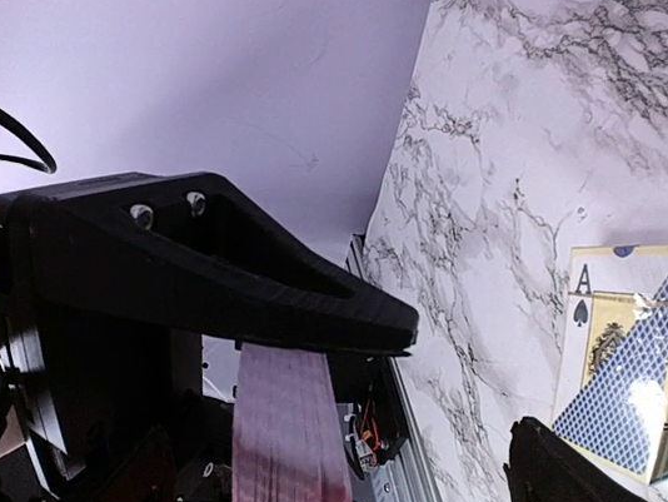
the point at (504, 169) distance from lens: 0.271 m
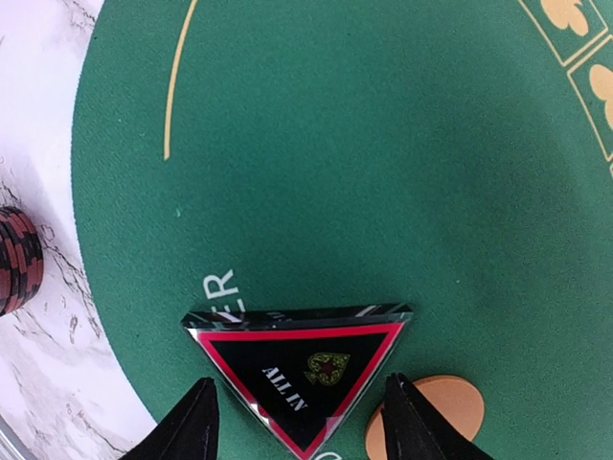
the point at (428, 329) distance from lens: 0.102 m
